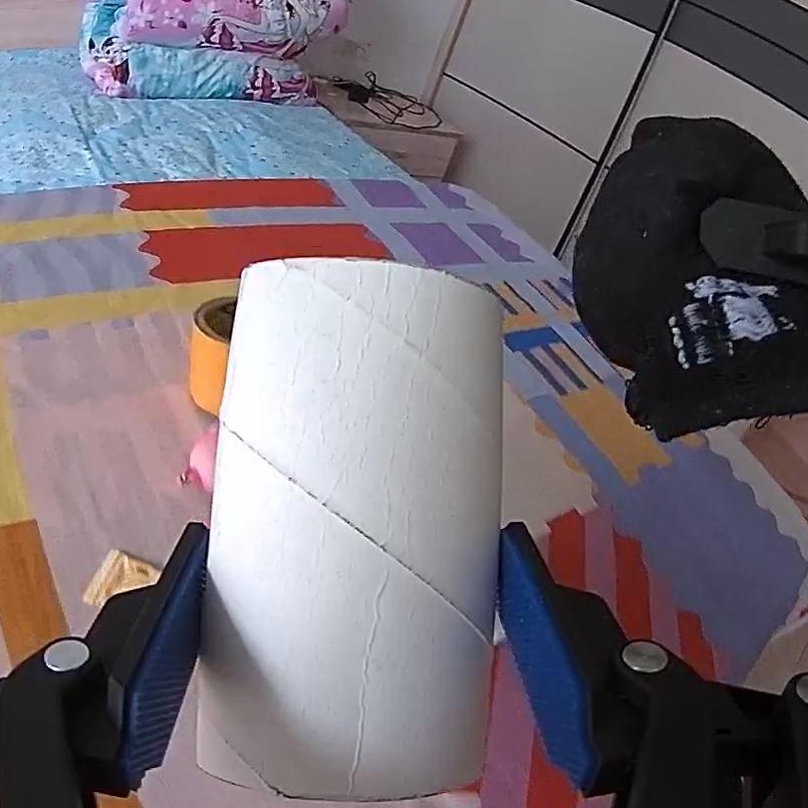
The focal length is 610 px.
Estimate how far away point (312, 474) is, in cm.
10.0
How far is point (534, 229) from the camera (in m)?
2.034
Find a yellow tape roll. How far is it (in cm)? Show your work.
Pixel: (214, 322)
Opposite edges: (201, 409), (216, 300)
Span in pixels = sqrt((216 - 201)**2 + (409 - 300)**2) = 110 px
Physical span ~ 5.1 cm
Depth = focal length * physical span / span in pixels = 610 * 5.1 / 110 = 28.3 cm
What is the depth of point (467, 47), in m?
2.082
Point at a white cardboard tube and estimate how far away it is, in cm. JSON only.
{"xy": [352, 560], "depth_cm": 9.5}
